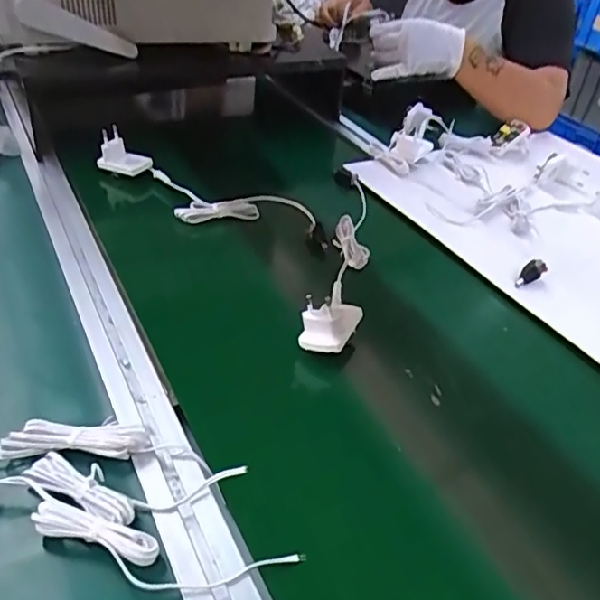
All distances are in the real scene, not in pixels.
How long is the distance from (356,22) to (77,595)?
3.556ft

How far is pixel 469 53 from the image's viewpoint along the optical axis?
2.964 feet

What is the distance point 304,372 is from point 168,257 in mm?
492

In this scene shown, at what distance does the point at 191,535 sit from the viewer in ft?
1.226

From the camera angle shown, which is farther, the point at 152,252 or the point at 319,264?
the point at 152,252

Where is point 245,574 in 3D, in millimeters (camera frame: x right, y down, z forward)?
(-32, 161, 346)

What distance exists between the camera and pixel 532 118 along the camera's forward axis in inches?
38.89

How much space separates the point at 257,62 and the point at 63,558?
2.455 ft

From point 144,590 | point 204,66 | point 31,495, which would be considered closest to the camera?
point 144,590

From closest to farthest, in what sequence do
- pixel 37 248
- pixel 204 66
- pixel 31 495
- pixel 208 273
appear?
pixel 31 495
pixel 37 248
pixel 204 66
pixel 208 273

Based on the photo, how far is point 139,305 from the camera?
1.053 metres

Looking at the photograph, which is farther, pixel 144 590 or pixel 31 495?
pixel 31 495

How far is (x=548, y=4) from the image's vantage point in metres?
1.070

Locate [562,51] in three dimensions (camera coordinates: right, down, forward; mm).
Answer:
(493, -466, 1105)

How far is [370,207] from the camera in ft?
2.376

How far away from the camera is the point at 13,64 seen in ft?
2.811

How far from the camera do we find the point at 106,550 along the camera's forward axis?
35.2cm

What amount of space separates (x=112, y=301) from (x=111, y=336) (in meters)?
0.032

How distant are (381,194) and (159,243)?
357mm

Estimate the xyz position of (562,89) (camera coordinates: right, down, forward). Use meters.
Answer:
(0.432, -0.346, 0.970)

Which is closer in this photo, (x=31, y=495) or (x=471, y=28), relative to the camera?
(x=31, y=495)

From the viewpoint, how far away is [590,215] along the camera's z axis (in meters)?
0.771

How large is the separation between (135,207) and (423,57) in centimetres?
50.0
